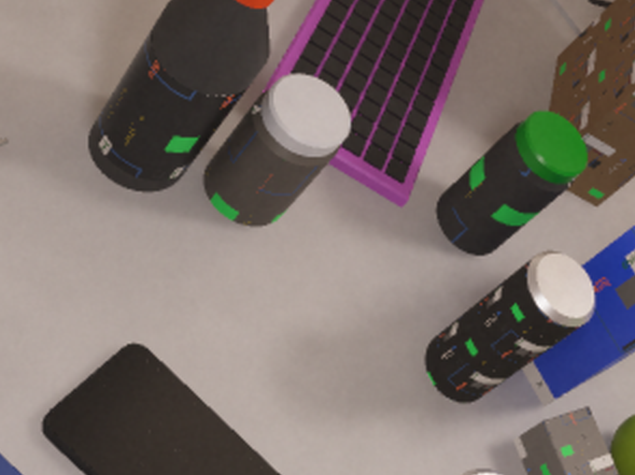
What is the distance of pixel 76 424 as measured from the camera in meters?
0.647

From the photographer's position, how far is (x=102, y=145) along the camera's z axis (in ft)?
2.380

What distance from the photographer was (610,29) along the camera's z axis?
0.922m

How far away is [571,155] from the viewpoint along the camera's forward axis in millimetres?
758

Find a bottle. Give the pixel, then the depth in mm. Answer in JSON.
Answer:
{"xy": [188, 76], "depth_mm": 646}

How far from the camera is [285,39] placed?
86.4 cm

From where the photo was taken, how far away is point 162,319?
70.7cm

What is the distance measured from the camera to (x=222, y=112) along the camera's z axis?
0.683 meters

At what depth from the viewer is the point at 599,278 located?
72.8cm
